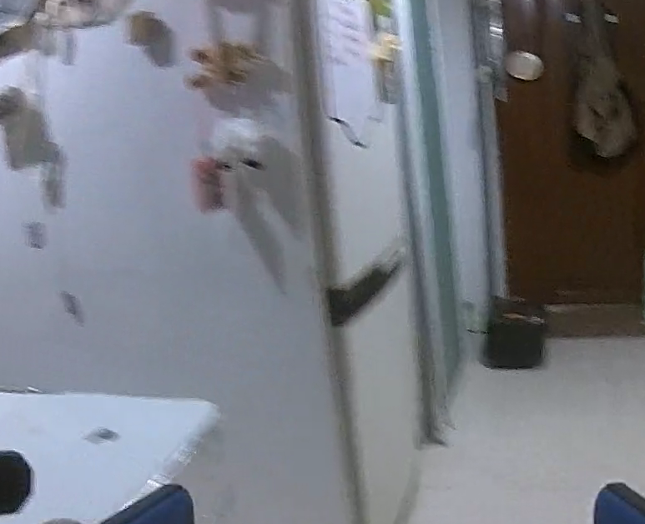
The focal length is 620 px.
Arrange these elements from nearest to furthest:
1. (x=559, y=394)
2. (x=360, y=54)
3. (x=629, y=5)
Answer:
(x=360, y=54)
(x=559, y=394)
(x=629, y=5)

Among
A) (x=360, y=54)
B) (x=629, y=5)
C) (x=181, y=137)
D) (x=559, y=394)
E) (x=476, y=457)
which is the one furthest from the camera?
(x=629, y=5)

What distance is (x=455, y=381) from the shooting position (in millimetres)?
2190

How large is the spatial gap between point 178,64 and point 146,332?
1.778ft

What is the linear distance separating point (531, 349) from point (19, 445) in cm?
216.4

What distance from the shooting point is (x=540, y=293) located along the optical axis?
117.83 inches

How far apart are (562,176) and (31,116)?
2.397 metres

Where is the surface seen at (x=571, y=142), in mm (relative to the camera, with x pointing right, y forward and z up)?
(1172, 2791, 600)

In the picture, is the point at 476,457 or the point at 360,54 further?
the point at 476,457

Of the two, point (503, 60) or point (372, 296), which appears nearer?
point (372, 296)

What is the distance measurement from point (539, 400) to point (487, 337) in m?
0.393

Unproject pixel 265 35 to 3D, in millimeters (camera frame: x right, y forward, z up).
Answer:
(-106, 1042, 398)

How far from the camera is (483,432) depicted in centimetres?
192.7

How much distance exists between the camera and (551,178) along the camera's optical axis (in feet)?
9.373

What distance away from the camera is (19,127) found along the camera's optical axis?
126.5 centimetres

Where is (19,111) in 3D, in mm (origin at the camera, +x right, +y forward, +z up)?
(-683, 1256, 350)

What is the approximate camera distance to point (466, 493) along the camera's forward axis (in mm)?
1596

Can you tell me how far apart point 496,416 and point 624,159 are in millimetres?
1520

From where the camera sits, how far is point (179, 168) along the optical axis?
115.1 centimetres

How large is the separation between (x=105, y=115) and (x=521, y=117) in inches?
86.07

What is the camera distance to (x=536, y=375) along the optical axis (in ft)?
7.596

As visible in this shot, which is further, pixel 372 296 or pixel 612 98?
pixel 612 98

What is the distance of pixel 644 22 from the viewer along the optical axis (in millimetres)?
2564
